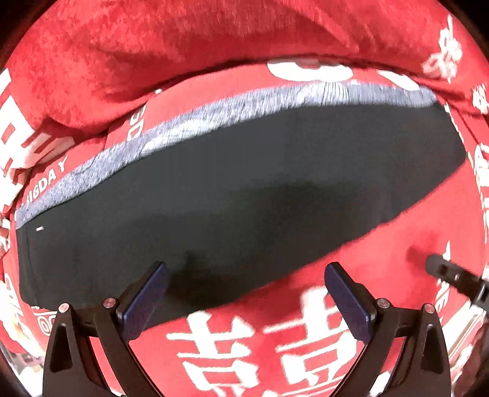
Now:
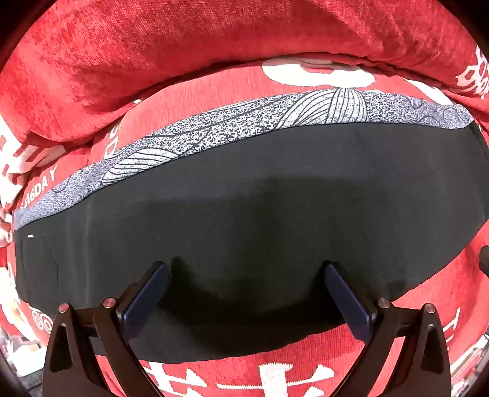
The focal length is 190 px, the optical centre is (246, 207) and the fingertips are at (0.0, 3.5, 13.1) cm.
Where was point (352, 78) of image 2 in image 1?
[335, 72]
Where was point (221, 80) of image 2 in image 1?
[236, 74]
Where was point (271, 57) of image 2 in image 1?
[274, 57]
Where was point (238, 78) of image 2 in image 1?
[250, 73]
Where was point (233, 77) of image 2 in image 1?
[245, 73]
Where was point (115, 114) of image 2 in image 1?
[137, 102]
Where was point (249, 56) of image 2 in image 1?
[257, 57]
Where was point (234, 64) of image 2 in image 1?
[246, 62]
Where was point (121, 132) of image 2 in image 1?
[146, 116]
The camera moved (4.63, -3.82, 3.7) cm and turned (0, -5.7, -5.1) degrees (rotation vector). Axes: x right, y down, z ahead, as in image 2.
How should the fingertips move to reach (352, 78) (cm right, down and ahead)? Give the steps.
Same point in image 1: (335, 72)
Lens distortion: too large to triangulate
Depth ≈ 13.7 cm
Right of the camera ≈ 10.8 cm
Down from the camera ≈ -13.2 cm
From the fingertips = (right, down, depth) - fingertips = (10.8, -13.2, 13.7) - (0.0, 3.5, 13.1) = (10.8, -16.7, 0.6) cm
If I closed now, would that point be between the fingertips? no
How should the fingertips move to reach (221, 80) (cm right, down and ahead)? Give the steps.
Same point in image 1: (236, 74)
Lens distortion: too large to triangulate
Depth ≈ 15.2 cm
Right of the camera ≈ -2.5 cm
Down from the camera ≈ -12.3 cm
From the fingertips = (right, down, depth) - fingertips = (-2.5, -12.3, 15.2) - (0.0, 3.5, 13.1) = (-2.5, -15.8, 2.1) cm
If I closed now, would that point be between the fingertips? no
